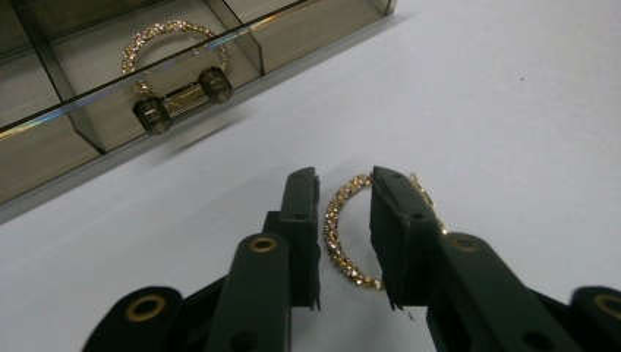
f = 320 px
- range to the point at (202, 101) (m): 0.123
- measured depth of the point at (605, 87) (m): 0.153
- the point at (517, 266) distance from the point at (605, 87) (m): 0.108
- the point at (163, 40) z distance from camera (m): 0.149
